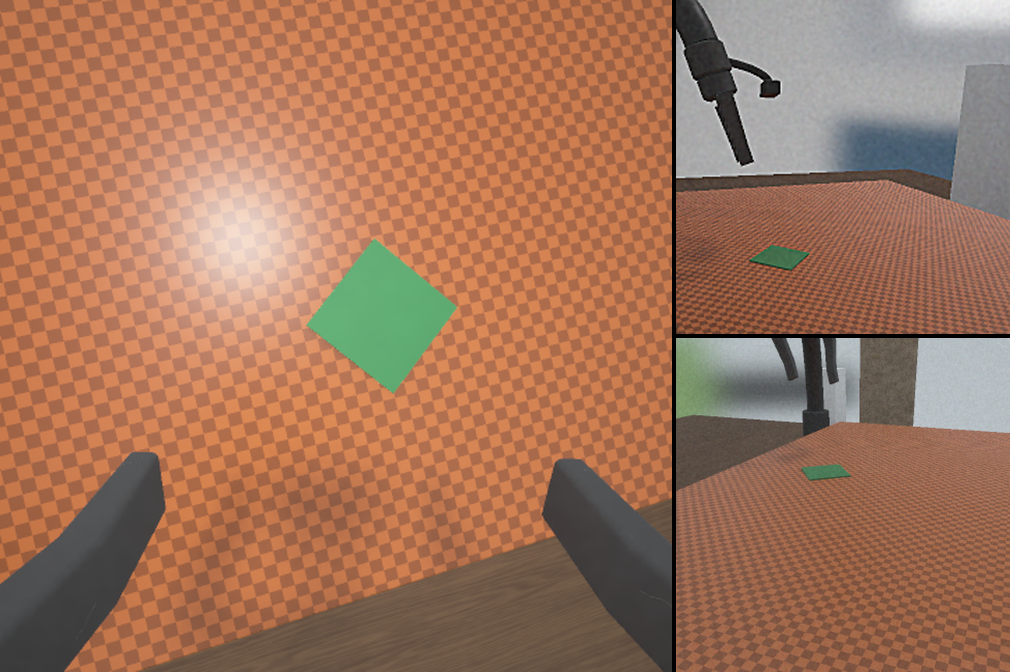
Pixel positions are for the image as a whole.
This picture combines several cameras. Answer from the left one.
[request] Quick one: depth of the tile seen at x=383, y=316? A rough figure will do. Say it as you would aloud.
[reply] two hundred seventy-four millimetres
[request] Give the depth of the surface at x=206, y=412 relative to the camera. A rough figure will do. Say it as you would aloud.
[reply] two hundred fifty-eight millimetres
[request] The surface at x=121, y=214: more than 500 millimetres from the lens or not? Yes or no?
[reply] no
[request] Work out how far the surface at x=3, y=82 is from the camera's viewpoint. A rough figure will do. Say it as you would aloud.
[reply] two hundred forty-three millimetres
